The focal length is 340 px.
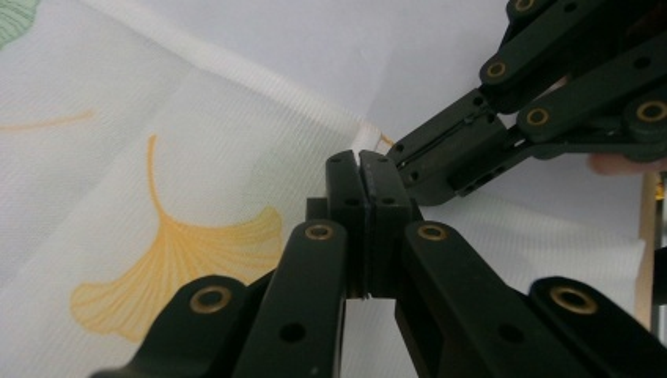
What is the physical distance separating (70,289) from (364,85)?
11.9 centimetres

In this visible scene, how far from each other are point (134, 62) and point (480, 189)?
0.437 feet

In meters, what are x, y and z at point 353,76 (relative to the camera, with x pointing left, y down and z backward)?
(-0.009, -0.046, -0.141)

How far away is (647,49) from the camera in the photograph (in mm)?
78

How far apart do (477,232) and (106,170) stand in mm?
124

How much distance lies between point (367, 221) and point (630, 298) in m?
0.122

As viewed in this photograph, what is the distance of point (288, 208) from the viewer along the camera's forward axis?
11.1 centimetres

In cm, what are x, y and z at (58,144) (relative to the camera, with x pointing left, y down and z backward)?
(8.2, -1.3, -10.1)

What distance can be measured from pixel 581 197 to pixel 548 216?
23 millimetres

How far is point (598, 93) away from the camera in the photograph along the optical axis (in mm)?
82

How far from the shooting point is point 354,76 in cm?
14.1

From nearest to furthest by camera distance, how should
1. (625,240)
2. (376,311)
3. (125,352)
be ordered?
1. (125,352)
2. (376,311)
3. (625,240)

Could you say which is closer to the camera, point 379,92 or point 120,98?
point 120,98

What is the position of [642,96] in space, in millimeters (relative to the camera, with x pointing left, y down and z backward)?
(-72, -21, -79)

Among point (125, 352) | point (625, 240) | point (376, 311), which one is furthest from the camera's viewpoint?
point (625, 240)

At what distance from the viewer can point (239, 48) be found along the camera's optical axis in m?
0.131

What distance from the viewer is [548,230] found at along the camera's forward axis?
0.129 metres

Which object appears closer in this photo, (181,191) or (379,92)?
(181,191)

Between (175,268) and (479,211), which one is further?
(479,211)

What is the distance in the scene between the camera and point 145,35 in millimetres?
121

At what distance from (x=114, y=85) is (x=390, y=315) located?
0.117m

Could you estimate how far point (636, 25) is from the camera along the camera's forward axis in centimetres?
9.3

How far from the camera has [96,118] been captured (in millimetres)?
106
